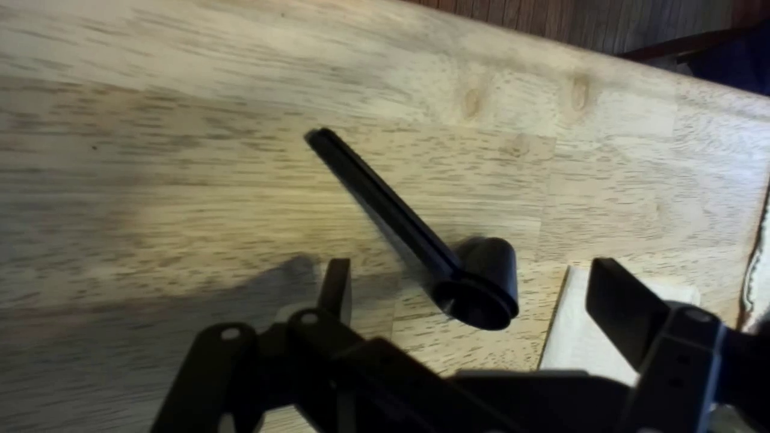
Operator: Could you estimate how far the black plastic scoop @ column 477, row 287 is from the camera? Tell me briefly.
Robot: The black plastic scoop @ column 477, row 287 has a depth from the camera of 17.2 cm.
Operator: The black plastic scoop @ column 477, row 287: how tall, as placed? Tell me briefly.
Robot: As it sits, the black plastic scoop @ column 477, row 287 is 3.1 cm tall.
